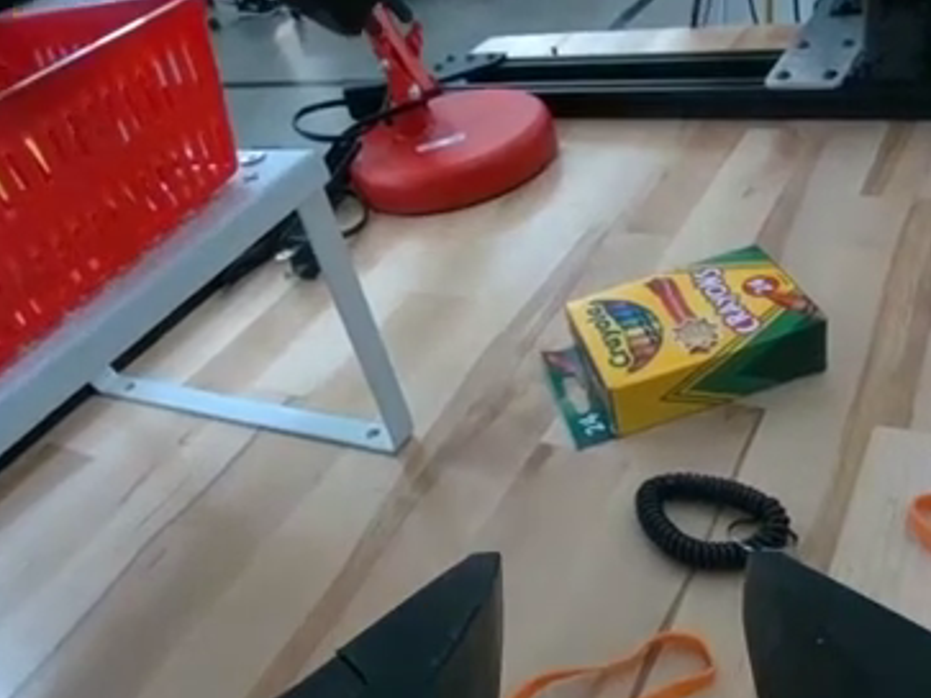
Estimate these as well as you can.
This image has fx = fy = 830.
Question: Give the lateral move that would center the gripper on the black coil located at <714, 517>. Use cm. A rough figure will do. Answer in JSON. Count left as positive.
Answer: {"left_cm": -5}

Question: whats the distance to the crayon box located at <698, 340> from the gripper fingers
Use cm. A rough figure will do. Answer in JSON.
Answer: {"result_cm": 25}

Question: Determine if the end effector, advanced 10 centimetres along its pointing direction, would still be short of the black coil located at <714, 517>. Answer in JSON.
Answer: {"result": true}

